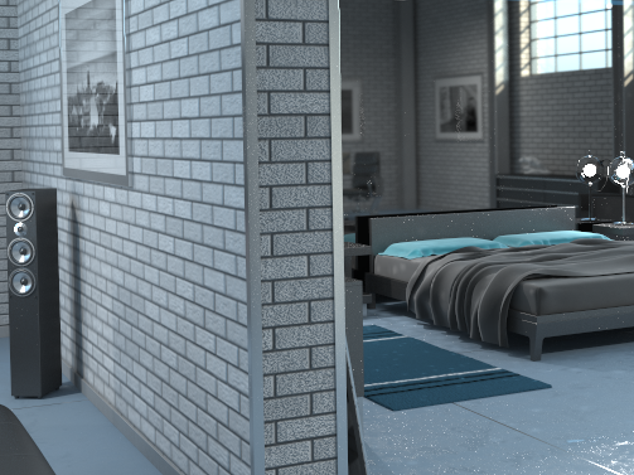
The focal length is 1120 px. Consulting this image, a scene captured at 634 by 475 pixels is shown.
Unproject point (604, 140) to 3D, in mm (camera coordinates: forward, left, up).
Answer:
(9148, -2399, 807)

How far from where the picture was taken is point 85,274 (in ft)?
18.9

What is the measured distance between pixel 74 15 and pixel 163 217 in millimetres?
1764

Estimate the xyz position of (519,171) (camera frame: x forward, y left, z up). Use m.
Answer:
(8.85, -1.63, 0.52)

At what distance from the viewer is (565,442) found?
15.3 ft

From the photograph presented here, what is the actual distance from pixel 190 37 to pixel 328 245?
0.93m

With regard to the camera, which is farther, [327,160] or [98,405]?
[98,405]

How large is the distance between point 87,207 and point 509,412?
228 centimetres

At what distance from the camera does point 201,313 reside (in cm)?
392

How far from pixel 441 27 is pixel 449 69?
0.33m

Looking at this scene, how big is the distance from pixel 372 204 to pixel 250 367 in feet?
16.4

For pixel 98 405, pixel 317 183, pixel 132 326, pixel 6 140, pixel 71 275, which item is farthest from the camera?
pixel 6 140

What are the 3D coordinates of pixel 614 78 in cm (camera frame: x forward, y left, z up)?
(914, -249, 133)

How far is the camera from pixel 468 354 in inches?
256

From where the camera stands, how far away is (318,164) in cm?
347

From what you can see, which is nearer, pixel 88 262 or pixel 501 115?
pixel 88 262

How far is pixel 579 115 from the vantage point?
9.03m

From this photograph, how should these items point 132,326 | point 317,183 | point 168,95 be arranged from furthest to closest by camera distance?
1. point 132,326
2. point 168,95
3. point 317,183

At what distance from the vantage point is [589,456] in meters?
4.45

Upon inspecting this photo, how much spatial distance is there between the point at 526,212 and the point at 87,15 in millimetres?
4440

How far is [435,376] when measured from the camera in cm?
592

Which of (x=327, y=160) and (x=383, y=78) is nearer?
(x=327, y=160)

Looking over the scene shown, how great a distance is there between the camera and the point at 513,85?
876 centimetres
